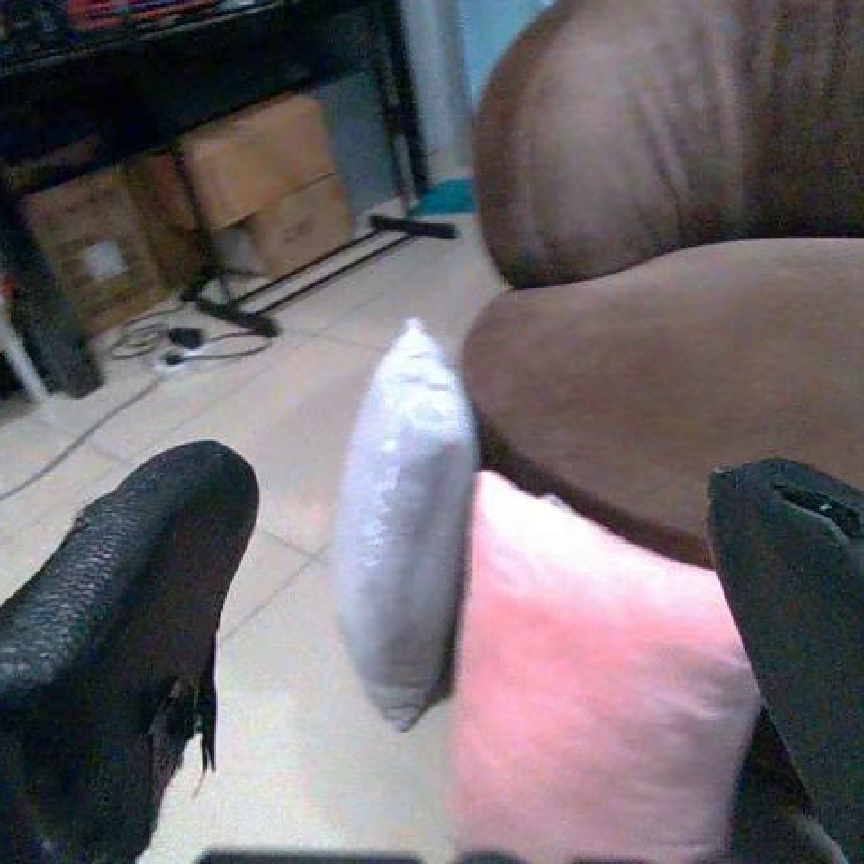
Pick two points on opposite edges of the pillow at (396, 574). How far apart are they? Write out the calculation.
Real size: about 44.9 cm
Edges: (380, 710), (426, 333)
Size in pixels = sqrt((426 - 380)^2 + (710 - 333)^2) = 380 px
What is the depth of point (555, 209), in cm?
85.4
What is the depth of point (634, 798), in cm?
55.9
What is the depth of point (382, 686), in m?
0.852
